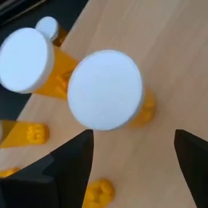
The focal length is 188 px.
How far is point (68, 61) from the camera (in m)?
0.15
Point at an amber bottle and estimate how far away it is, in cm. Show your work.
Pixel: (106, 89)
Opposite edges: (105, 49), (115, 129)
Size in the image = √((115 - 105)² + (129 - 49)²) = 81 px
Real size ≈ 4.4 cm
Distance from the camera = focal length × real size / size in the image = 188 × 4.4 / 81 = 10.2 cm
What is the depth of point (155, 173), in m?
0.15
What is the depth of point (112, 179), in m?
0.16
